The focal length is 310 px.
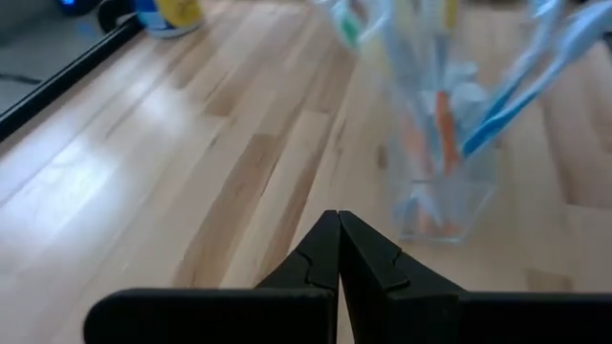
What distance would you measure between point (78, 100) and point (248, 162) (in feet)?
0.97

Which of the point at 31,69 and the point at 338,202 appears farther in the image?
the point at 31,69

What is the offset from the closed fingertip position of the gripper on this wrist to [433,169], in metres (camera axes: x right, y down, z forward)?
(0.074, -0.022, 0.098)

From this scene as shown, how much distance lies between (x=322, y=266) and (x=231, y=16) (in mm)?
610

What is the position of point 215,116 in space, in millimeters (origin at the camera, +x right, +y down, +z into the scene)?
(-116, -73, 387)

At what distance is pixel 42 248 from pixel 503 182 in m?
0.43

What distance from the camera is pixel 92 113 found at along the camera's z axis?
413 millimetres

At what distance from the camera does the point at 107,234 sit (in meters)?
0.29

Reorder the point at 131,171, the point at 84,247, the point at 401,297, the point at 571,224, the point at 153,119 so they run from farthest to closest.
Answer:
1. the point at 153,119
2. the point at 131,171
3. the point at 84,247
4. the point at 571,224
5. the point at 401,297

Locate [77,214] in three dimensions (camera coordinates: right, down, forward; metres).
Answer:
(-0.230, 0.040, 0.306)

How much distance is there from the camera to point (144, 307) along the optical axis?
0.111 feet

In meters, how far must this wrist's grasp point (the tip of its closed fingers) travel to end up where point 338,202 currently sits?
0.18

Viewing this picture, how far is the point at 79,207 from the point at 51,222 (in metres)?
0.03

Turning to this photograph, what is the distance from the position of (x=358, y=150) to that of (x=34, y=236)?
1.077ft

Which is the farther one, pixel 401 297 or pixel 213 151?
pixel 213 151

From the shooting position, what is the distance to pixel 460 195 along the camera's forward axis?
0.724 ft

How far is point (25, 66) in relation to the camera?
2229 millimetres

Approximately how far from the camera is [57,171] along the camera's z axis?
0.35 m

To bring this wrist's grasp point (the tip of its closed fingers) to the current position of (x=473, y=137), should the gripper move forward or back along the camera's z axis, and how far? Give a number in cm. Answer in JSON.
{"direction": "forward", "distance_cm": 9.4}

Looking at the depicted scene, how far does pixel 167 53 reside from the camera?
49.9cm

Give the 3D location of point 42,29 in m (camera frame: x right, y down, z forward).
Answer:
(-2.267, -1.244, 2.618)

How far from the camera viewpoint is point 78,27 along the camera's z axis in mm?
2591

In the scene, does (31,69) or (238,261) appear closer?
(238,261)

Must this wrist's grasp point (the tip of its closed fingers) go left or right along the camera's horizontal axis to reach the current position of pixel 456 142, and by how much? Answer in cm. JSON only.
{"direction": "right", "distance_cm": 8.5}

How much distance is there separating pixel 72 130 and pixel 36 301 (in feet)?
0.75

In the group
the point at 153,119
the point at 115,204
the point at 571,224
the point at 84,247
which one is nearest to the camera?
the point at 571,224

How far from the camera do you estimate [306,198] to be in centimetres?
29.6
